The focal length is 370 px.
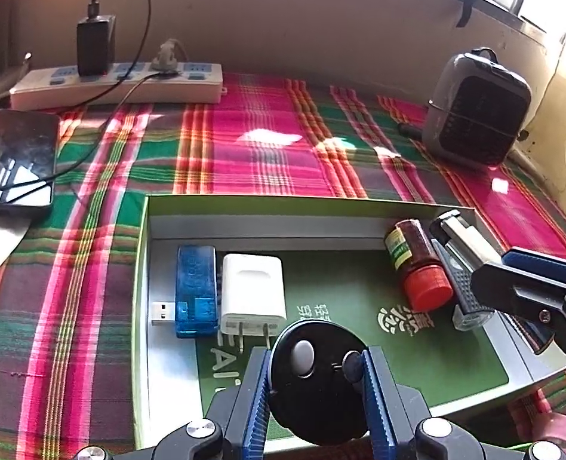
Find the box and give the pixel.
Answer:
(144,275)

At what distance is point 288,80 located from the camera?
0.489 metres

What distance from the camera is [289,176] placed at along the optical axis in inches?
12.08

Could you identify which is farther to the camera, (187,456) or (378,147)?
(378,147)

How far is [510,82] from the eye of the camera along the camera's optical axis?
333mm

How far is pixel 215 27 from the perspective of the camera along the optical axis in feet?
1.538

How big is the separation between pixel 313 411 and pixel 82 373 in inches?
4.76

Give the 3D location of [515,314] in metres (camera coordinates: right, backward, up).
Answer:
(0.092, -0.122, -0.032)

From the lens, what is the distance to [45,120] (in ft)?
0.968

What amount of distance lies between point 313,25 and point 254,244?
39.8cm

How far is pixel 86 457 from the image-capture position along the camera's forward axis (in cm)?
6.1

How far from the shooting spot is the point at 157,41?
468mm

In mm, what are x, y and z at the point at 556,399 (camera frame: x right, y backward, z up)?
(188, -182, -114)

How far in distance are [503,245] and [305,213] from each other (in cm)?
20.3

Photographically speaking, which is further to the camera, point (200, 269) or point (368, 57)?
point (368, 57)

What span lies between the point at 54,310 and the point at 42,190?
0.099m

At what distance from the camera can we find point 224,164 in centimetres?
29.7

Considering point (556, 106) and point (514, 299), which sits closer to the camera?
point (514, 299)
